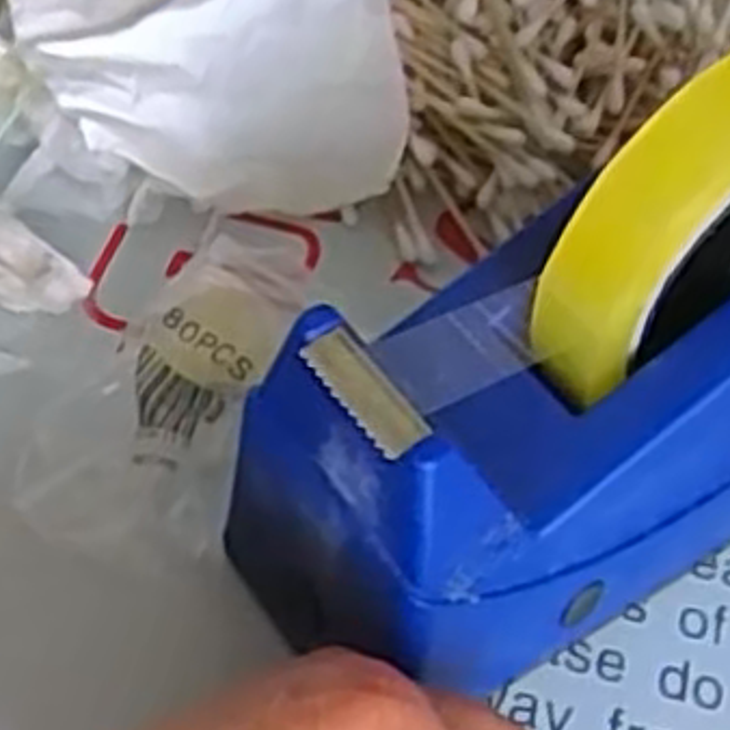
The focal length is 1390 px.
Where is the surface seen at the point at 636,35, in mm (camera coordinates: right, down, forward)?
(85, -103, 439)

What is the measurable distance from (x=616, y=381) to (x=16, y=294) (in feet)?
0.597

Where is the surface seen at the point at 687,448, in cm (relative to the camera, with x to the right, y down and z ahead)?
(7.1, 1.8, 31.0)

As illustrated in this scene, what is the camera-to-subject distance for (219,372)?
359 mm

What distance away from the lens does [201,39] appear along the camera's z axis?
1.425ft

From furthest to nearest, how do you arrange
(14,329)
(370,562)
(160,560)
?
(14,329), (160,560), (370,562)

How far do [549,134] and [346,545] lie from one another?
171 mm

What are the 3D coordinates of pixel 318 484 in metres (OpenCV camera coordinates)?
(-0.010, 0.026, 0.298)

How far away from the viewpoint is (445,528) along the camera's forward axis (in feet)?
0.895

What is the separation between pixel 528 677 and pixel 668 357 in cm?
9.0

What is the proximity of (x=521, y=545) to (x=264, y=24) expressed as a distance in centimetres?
21.1

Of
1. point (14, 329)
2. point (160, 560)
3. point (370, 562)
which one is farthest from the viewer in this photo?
point (14, 329)

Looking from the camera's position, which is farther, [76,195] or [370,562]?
[76,195]

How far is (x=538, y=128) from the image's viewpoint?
421 millimetres

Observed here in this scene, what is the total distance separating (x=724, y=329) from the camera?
0.304 metres

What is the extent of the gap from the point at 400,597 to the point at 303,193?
180mm

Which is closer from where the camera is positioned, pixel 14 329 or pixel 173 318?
pixel 173 318

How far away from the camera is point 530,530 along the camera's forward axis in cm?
29.3

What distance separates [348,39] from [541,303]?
0.167 m

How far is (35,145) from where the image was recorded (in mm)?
433

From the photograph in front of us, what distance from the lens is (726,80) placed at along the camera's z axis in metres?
0.284

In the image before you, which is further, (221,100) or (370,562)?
(221,100)

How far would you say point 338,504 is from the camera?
0.960ft
